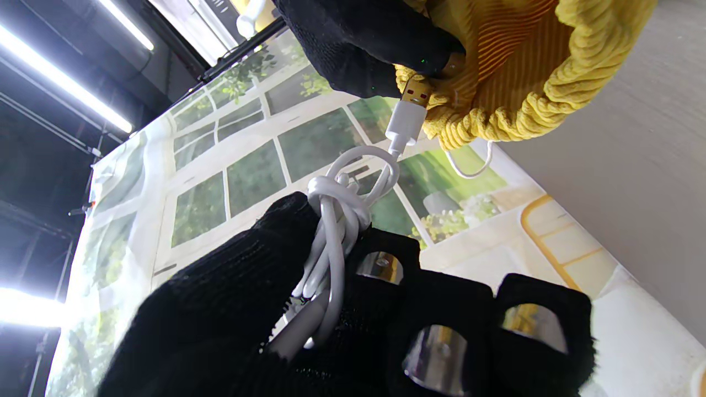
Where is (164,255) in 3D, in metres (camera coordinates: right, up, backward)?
(-0.396, -0.097, -0.661)

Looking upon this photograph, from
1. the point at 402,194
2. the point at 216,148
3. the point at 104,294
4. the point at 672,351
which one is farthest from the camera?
the point at 216,148

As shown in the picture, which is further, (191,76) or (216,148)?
(191,76)

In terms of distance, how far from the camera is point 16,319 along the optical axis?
4.132 feet

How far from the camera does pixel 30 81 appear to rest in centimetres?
201.3

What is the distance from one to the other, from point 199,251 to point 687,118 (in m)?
0.716

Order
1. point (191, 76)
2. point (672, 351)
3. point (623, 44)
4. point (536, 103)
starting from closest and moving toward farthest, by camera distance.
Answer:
point (623, 44) < point (536, 103) < point (672, 351) < point (191, 76)

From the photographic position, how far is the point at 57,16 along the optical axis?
218.5 centimetres

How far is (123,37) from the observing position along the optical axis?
2.500 m

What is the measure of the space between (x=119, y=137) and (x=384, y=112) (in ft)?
8.271

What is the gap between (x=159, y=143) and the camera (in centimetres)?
93.4

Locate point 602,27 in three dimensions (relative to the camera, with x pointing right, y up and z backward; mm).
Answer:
(90, 64, -104)

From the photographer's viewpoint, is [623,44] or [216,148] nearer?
[623,44]

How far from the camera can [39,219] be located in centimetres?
168.3

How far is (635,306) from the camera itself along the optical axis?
381 millimetres

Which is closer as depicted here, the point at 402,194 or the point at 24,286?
the point at 402,194

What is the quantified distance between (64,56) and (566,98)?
128.36 inches

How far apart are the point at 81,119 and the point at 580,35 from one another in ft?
9.680

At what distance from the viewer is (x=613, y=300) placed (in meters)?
0.391

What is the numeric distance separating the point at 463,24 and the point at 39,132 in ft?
9.021

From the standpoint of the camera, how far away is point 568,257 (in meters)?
0.424

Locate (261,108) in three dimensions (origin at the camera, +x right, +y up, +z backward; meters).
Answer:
(-0.235, 0.287, -0.847)

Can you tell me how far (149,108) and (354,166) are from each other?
290.8 centimetres
